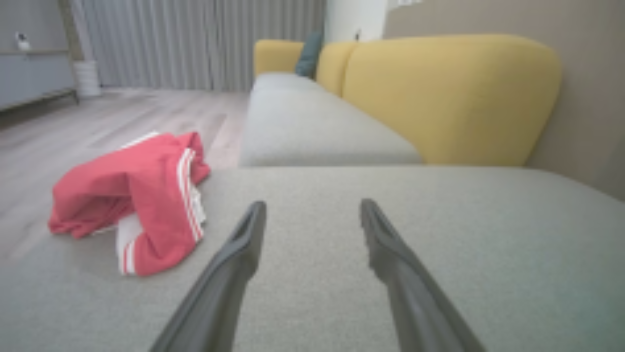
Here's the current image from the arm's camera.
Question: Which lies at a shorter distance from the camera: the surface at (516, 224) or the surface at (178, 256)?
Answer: the surface at (178, 256)

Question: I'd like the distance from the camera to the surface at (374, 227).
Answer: 8.7 cm

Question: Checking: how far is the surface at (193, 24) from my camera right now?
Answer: 302.2 cm

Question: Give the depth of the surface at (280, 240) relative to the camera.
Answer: 28.4 cm

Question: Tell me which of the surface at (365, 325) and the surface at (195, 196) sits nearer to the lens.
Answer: the surface at (365, 325)

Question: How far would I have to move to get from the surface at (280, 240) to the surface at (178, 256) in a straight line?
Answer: 10.8 cm

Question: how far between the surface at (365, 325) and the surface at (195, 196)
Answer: 25.7 cm

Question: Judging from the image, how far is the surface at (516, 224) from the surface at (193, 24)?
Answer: 391.3 cm

